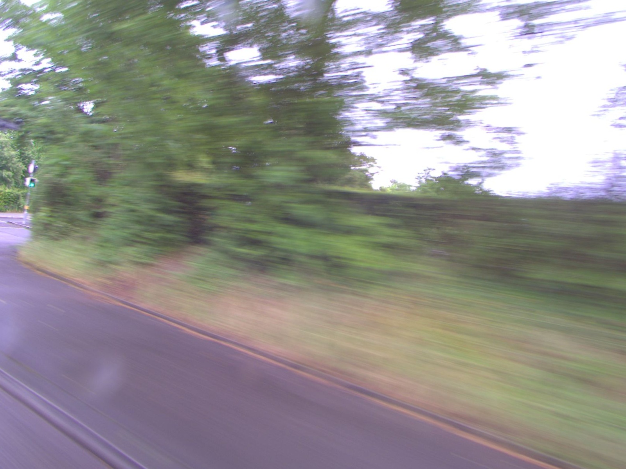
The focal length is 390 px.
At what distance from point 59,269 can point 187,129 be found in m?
4.40

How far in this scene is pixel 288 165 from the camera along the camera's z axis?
6369 millimetres

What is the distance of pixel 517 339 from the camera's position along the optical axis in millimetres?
3726

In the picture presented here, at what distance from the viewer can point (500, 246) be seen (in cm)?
471

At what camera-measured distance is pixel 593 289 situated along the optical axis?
145 inches

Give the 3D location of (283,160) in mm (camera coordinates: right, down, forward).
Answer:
(-438, -1072, 5898)

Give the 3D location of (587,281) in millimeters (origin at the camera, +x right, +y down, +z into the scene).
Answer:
(2827, 469, 3889)

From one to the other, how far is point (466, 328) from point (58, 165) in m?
9.86

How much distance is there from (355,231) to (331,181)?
0.76 meters

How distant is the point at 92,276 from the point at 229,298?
3.56 m

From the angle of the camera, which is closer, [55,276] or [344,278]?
[344,278]

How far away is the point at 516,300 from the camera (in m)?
4.26

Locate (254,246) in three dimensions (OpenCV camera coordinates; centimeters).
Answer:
(-100, 20, 660)

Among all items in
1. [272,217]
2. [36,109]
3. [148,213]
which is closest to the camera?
[272,217]

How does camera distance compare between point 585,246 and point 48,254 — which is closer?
point 585,246

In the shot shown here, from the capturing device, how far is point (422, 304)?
454cm

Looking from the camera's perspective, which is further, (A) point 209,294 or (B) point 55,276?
(B) point 55,276

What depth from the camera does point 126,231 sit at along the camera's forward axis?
27.3 ft

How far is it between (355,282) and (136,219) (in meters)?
5.07

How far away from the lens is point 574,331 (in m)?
3.77

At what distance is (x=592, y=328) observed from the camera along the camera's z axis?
374 centimetres

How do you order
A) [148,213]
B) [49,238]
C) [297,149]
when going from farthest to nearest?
[49,238] → [148,213] → [297,149]

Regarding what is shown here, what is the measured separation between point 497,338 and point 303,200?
3076 millimetres
